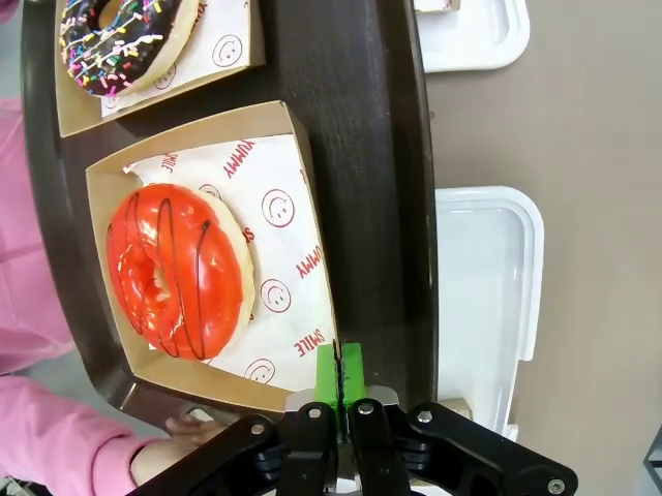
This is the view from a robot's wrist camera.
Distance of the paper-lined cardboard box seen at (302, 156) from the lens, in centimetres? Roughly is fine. 14 cm
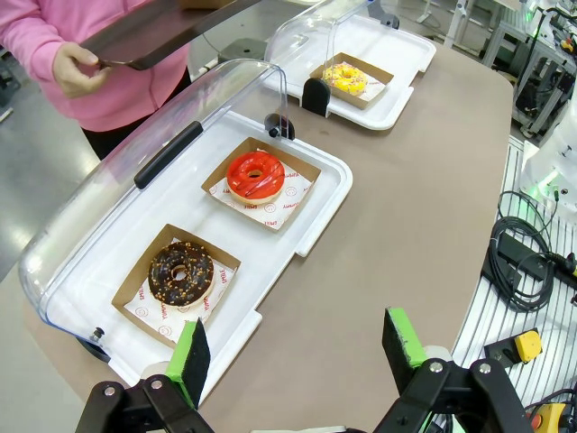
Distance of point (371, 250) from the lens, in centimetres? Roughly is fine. 48 cm
